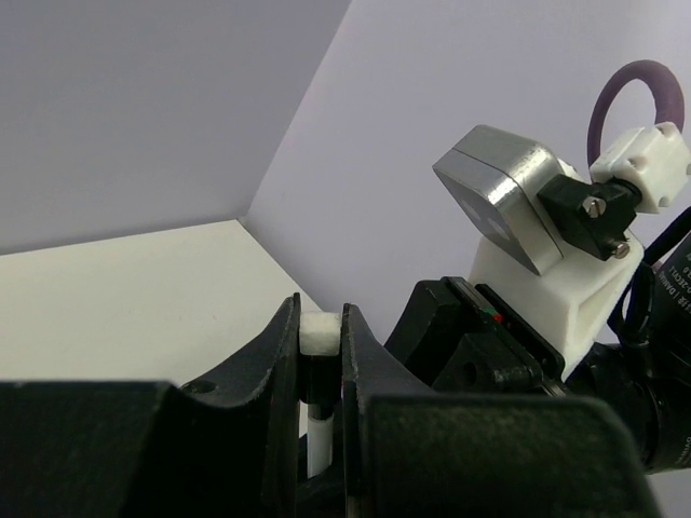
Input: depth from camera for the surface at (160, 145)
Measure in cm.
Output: approx. 63.2cm
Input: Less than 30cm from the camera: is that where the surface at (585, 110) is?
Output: no
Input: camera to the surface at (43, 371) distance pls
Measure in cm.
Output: approx. 48.1cm
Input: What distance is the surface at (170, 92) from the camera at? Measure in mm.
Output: approx. 580mm
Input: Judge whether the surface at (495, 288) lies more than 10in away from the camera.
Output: no
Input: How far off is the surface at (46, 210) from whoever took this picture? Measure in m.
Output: approx. 0.570m
